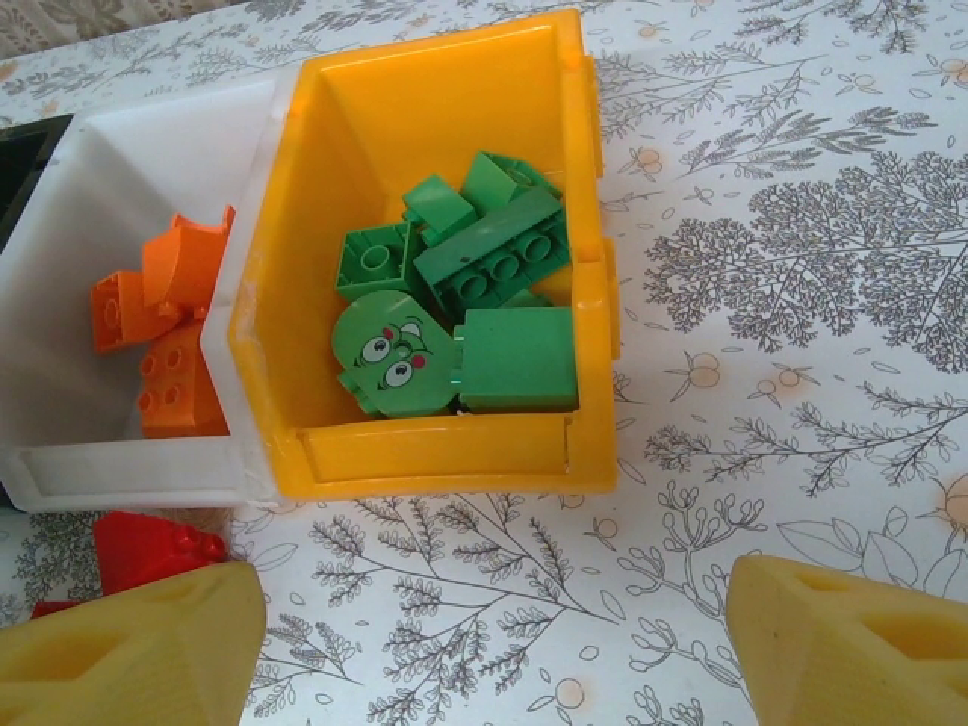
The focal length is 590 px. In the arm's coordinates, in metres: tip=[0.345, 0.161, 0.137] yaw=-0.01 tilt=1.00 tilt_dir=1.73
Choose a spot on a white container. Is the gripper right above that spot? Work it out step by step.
White container: at (192, 152)
Spot straight below the gripper: (585, 651)
Error right in the picture ≈ -0.162 m
Error up in the picture ≈ 0.219 m
Picture right, in the arm's axes = (cos(yaw), sin(yaw)) = (cos(-0.01), sin(-0.01)) = (1.000, -0.010)
Picture up, in the arm's axes = (-sin(yaw), cos(yaw)) = (0.010, 1.000)
Move = error right · picture right + error up · picture up = -0.162 · (1.000, -0.010) + 0.219 · (0.010, 1.000) = (-0.160, 0.221) m
New position = tip + move = (0.345, 0.161) + (-0.160, 0.221) = (0.185, 0.382) m
Length of the move = √((-0.160)² + 0.221²) = 0.273 m
Lined up (within 0.02 m)? 0.273 ≥ 0.02, so no
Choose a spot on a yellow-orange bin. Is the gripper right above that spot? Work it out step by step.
Yellow-orange bin: at (387, 117)
Spot straight below the gripper: (585, 651)
Error right in the picture ≈ -0.060 m
Error up in the picture ≈ 0.210 m
Picture right, in the arm's axes = (cos(yaw), sin(yaw)) = (cos(-0.01), sin(-0.01)) = (1.000, -0.010)
Picture up, in the arm's axes = (-sin(yaw), cos(yaw)) = (0.010, 1.000)
Move = error right · picture right + error up · picture up = -0.060 · (1.000, -0.010) + 0.210 · (0.010, 1.000) = (-0.058, 0.211) m
New position = tip + move = (0.345, 0.161) + (-0.058, 0.211) = (0.287, 0.372) m
Length of the move = √((-0.058)² + 0.211²) = 0.219 m
Lined up (within 0.02 m)? 0.219 ≥ 0.02, so no
